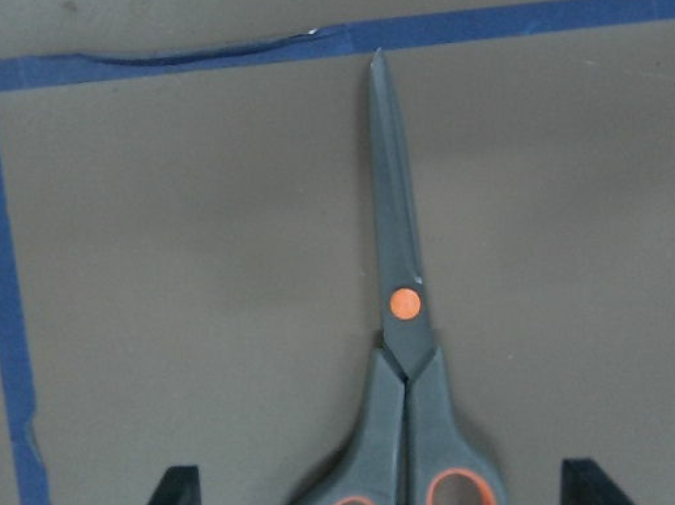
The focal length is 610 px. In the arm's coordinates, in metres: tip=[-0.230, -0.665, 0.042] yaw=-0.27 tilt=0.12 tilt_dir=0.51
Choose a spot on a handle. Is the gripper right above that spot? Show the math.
Handle: at (364, 476)
Going straight down, the gripper lands at: (358, 429)
Gap right in the image ≈ 0.001 m
Gap up in the image ≈ -0.015 m
Image right, in the arm's axes = (cos(yaw), sin(yaw)) = (cos(-0.27), sin(-0.27)) = (0.964, -0.267)
Image up, in the arm's axes = (-sin(yaw), cos(yaw)) = (0.267, 0.964)
Move = gap right · image right + gap up · image up = 0.001 · (0.964, -0.267) + (-0.015) · (0.267, 0.964) = (-0.003, -0.015) m
Target = tip + move = (-0.230, -0.665) + (-0.003, -0.015) = (-0.233, -0.680) m
Length of the move = √((-0.003)² + (-0.015)²) = 0.015 m
Lined up (within 0.02 m)? 0.015 < 0.02, so yes
